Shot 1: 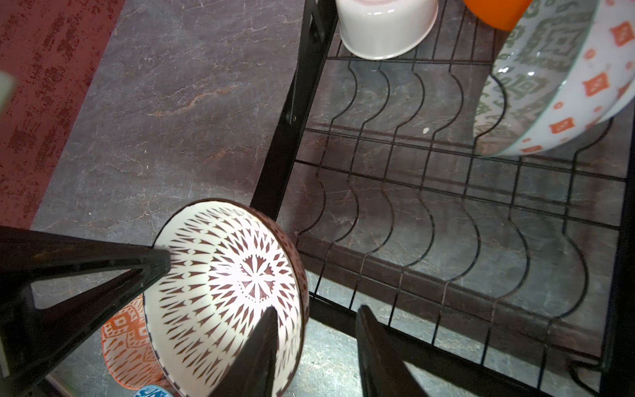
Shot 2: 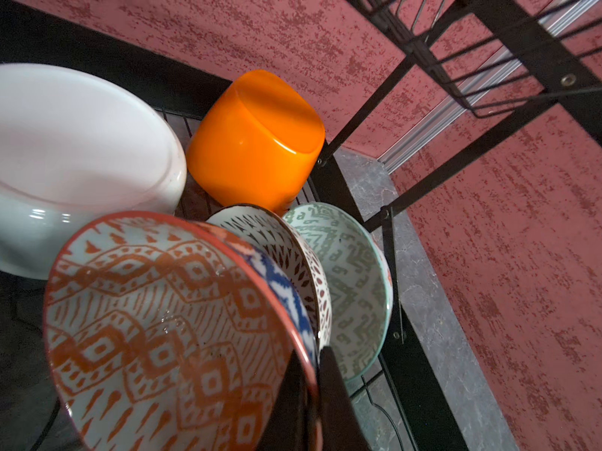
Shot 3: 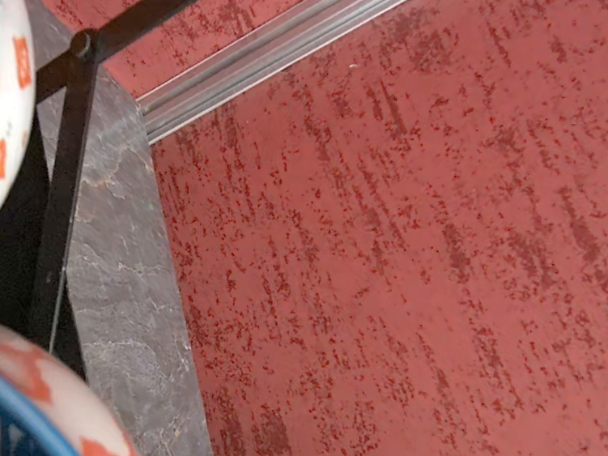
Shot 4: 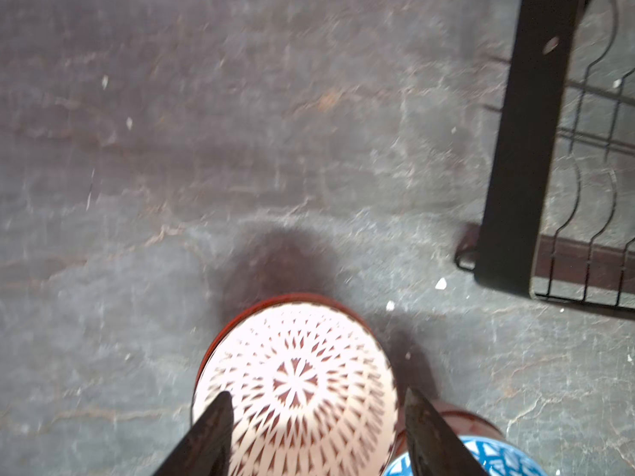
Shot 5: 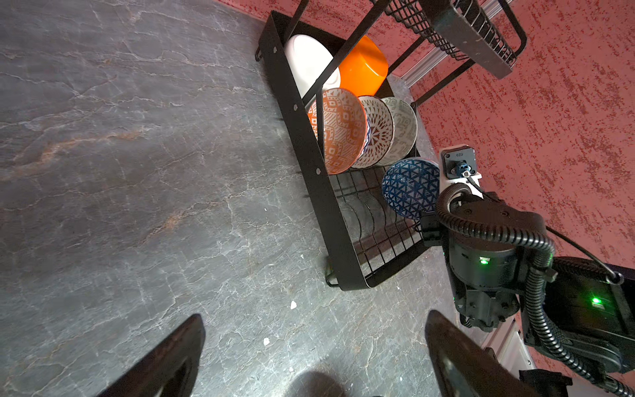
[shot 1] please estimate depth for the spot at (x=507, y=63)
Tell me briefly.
That's 20.5 cm.

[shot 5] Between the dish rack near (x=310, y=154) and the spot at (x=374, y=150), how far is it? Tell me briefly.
Approximately 12.1 cm.

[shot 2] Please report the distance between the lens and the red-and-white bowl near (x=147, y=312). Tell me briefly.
Looks like 13.4 cm.

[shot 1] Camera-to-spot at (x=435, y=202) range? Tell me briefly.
It's 22.7 cm away.

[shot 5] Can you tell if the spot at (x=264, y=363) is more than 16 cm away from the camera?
yes

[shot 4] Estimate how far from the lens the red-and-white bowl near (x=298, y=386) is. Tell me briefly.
20.7 cm or so.

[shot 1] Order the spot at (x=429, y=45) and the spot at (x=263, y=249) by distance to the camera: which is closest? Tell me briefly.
That's the spot at (x=263, y=249).

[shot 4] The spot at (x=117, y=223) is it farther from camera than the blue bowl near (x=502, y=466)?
yes

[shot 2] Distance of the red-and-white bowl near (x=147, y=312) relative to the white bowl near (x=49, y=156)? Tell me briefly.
About 8.1 cm apart.

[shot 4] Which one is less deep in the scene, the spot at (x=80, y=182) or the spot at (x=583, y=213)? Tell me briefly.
The spot at (x=80, y=182) sits closer.

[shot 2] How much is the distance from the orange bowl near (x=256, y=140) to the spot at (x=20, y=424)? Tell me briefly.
Roughly 18.8 cm.

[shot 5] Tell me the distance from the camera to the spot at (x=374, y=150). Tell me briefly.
Approximately 36.8 cm.

